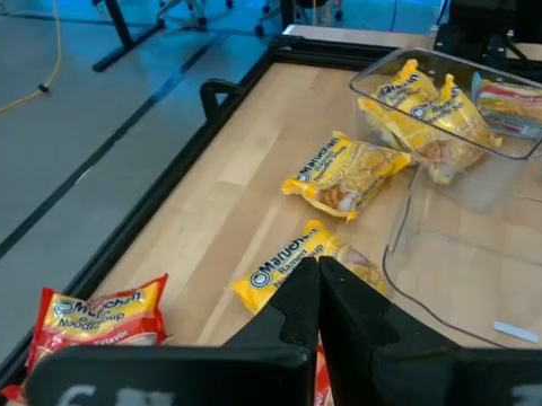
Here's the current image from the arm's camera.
Q1. Suppose a hand passes sideways just in front of the lens, blocking the yellow Maruchan noodle packet at (337, 182) earlier than the red Maruchan packet at (115, 319). From which side, right or left, did it enter?
(A) right
(B) left
A1. (A) right

Q2. If I slice the image with a vertical cut through the gripper, which piece, right or left, would not contain the yellow Maruchan noodle packet at (337, 182)?
(A) right
(B) left
A2. (B) left

